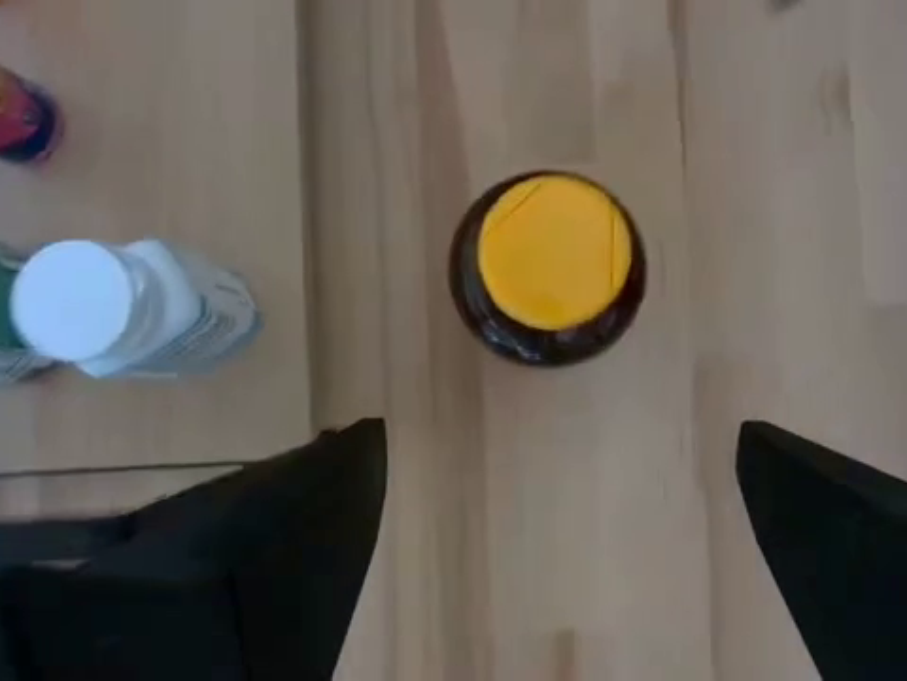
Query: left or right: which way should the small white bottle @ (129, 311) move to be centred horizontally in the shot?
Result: Right
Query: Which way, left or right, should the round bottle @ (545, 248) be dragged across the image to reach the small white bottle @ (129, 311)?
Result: Left
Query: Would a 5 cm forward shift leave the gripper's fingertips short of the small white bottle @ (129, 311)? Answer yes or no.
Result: Yes
